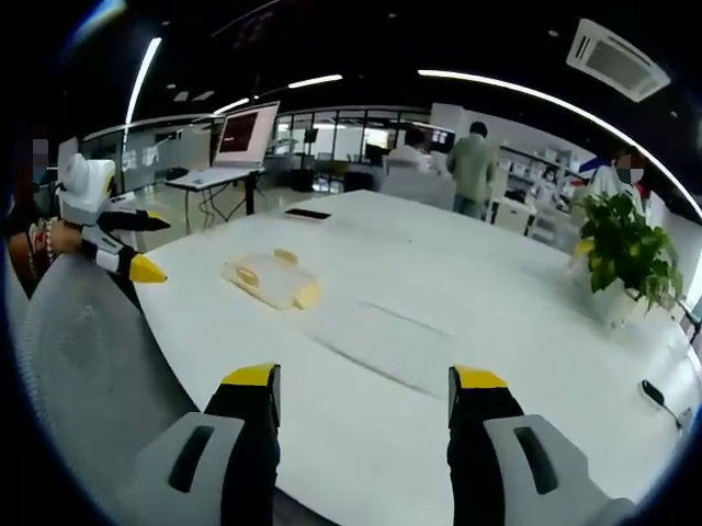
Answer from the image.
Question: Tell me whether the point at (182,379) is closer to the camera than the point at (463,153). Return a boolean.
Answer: True

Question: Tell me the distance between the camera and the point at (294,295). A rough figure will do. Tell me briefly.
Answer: Around 34 cm.

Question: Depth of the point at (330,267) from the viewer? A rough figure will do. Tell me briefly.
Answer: Depth: 45 cm.

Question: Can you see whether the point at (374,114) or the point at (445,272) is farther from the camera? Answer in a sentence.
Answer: The point at (374,114) sits farther back.

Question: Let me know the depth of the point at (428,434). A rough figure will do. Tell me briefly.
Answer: Depth: 18 cm.

